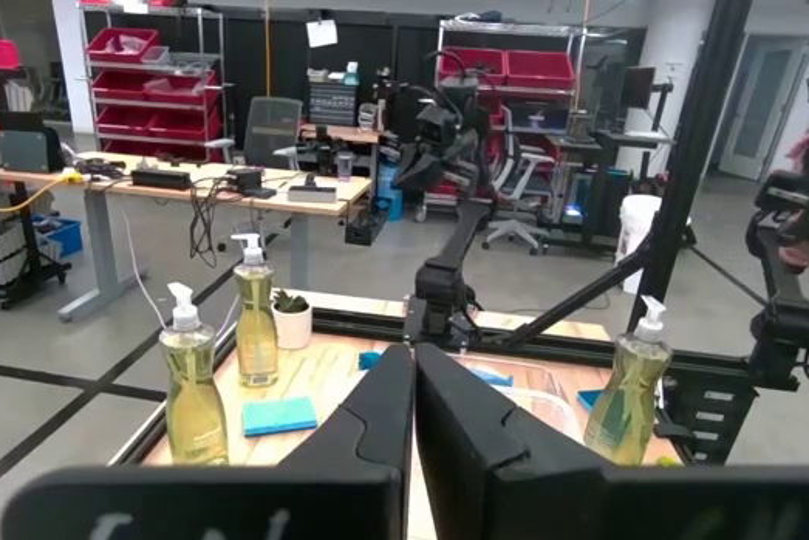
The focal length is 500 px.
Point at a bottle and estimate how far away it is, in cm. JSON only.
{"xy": [621, 420], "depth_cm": 62.7}
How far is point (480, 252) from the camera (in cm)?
399.0
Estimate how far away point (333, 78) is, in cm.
464.5
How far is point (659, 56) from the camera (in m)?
3.863
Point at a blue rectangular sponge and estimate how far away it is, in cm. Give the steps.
Pixel: (269, 416)
Edge pixels: (242, 420), (315, 412)
Size in the image = sqrt((315 - 242)^2 + (420 - 412)^2) = 73 px
Actual size: about 10.4 cm
Distance from the camera = focal length * actual size / size in the image = 500 * 10.4 / 73 = 71.2 cm
